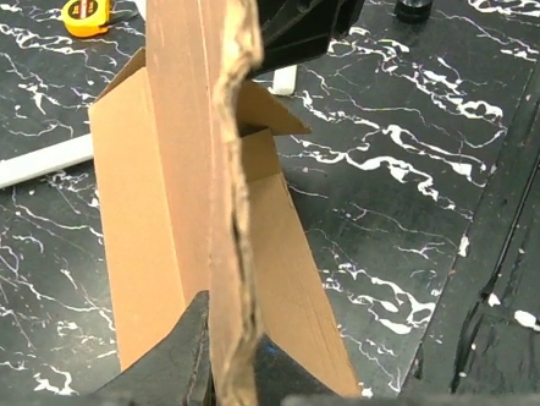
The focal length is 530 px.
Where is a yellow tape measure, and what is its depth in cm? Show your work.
Position in the image: (86, 12)
Opposite edges: (61, 15), (110, 15)
Size in pixels = 110 − 61 = 49 px
Real size ≈ 6.2 cm
Depth = focal length × real size / size in pixels = 530 × 6.2 / 49 = 67.1 cm
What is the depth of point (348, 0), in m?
0.35
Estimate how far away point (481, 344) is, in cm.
44.6
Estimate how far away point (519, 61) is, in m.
0.57
